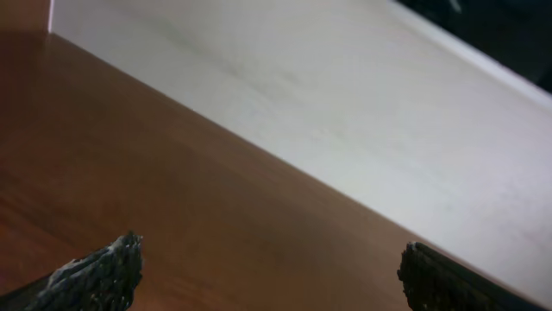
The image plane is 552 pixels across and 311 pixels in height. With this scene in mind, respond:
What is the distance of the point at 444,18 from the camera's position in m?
0.53

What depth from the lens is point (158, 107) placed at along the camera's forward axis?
572 millimetres

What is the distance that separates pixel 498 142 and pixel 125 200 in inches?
27.34

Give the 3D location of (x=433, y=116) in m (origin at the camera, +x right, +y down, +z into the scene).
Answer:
(0.324, -0.082, 0.575)

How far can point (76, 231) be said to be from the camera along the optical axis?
0.28 meters

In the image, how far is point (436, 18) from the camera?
0.53 meters

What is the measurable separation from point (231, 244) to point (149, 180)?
0.472 feet

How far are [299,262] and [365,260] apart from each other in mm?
150

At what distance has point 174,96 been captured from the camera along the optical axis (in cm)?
63.3

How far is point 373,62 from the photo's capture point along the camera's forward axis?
1.815ft

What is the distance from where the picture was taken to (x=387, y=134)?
60.2 centimetres

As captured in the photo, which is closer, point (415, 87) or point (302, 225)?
point (302, 225)

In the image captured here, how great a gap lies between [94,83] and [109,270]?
1.860ft

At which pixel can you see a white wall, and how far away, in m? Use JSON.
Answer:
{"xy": [362, 112], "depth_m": 0.592}

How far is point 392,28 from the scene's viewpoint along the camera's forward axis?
527 mm

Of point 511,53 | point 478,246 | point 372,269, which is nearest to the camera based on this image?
point 372,269

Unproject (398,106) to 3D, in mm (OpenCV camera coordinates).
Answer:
(254, -102, 577)

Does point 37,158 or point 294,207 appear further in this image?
point 294,207
